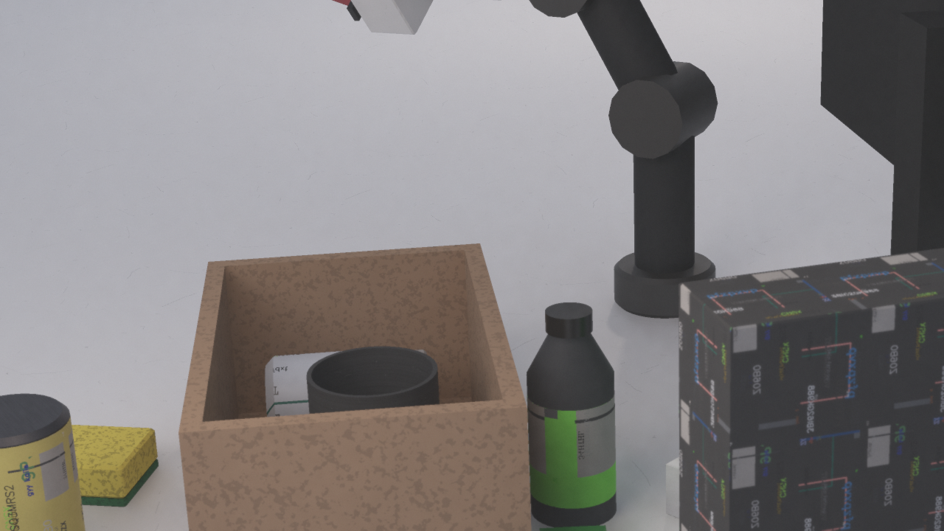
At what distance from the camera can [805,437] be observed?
68.5 centimetres

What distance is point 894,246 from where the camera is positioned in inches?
50.36

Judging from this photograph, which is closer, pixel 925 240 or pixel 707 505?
pixel 707 505

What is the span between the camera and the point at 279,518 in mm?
1017

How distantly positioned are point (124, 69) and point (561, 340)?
1501 millimetres

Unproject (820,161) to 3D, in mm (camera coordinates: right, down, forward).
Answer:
(375, -112, 1878)

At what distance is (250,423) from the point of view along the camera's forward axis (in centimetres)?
100.1

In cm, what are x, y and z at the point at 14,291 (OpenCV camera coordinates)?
(-41.7, 2.4, 159.1)

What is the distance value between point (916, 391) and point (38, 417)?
56.4cm

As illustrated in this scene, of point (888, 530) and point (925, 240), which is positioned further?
point (925, 240)

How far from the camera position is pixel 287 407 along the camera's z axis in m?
1.188

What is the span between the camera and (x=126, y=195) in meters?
1.868

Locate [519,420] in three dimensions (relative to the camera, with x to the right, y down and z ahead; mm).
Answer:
(28, 89, 1009)

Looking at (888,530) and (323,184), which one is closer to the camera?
(888,530)

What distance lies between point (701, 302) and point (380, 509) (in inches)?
15.11

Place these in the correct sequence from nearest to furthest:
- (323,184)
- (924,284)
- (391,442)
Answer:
(924,284) < (391,442) < (323,184)

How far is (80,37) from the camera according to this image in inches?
105.35

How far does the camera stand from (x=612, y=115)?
1.425 metres

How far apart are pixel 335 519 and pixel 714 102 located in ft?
1.916

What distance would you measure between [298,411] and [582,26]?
150.5 cm

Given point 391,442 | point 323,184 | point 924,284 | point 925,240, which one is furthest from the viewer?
point 323,184

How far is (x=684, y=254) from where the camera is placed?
1.459 metres

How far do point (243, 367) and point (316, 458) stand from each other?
0.299 m
